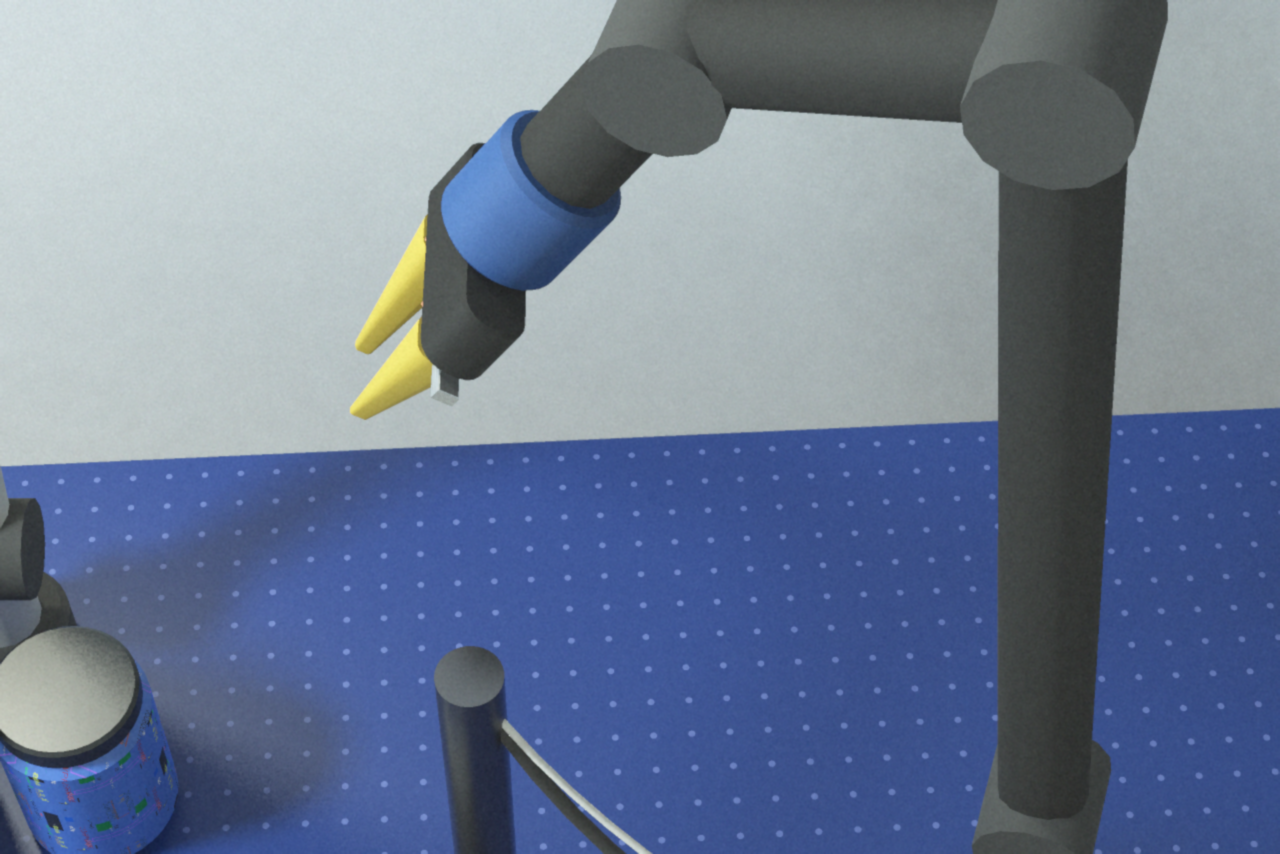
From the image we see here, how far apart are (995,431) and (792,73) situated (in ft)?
2.20

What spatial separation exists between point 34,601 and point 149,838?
0.14 metres

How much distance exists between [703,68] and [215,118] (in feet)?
2.84

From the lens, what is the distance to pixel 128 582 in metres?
1.34

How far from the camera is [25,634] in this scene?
4.172 ft

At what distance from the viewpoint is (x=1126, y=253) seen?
1777mm

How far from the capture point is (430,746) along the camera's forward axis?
50.30 inches

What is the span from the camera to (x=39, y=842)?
1.23m

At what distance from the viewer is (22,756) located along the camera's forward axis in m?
1.15

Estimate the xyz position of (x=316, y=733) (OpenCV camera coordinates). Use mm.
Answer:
(-175, 166, 1281)

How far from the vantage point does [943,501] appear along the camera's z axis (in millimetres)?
1377

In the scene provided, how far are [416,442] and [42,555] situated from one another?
67.7 cm

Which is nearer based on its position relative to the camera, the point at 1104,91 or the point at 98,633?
the point at 1104,91

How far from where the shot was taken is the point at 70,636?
117.9 centimetres

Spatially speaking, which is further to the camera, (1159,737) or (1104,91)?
(1159,737)

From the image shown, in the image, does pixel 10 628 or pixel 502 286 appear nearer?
pixel 502 286

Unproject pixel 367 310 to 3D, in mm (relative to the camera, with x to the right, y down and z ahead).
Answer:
(-204, -87, 1772)
